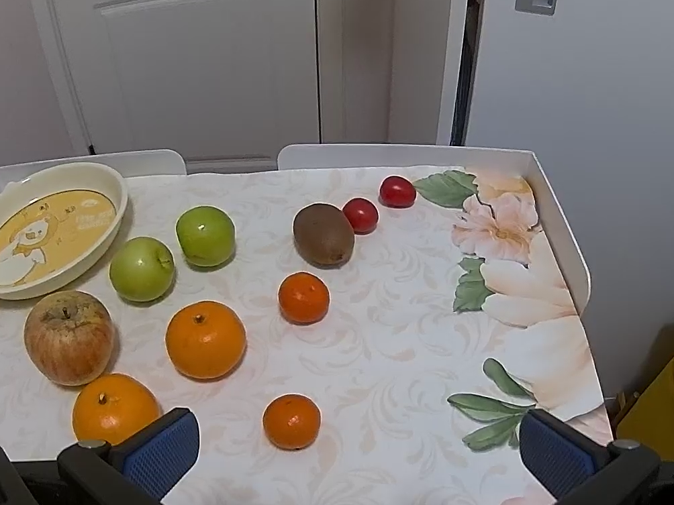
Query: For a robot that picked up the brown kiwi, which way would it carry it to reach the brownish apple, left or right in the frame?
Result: left
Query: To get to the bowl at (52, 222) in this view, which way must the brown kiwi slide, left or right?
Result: left
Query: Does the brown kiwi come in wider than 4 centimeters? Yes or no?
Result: yes
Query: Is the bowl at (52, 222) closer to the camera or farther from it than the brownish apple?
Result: farther
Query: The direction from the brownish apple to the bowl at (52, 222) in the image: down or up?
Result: up
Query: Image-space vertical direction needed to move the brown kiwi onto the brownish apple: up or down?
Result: down
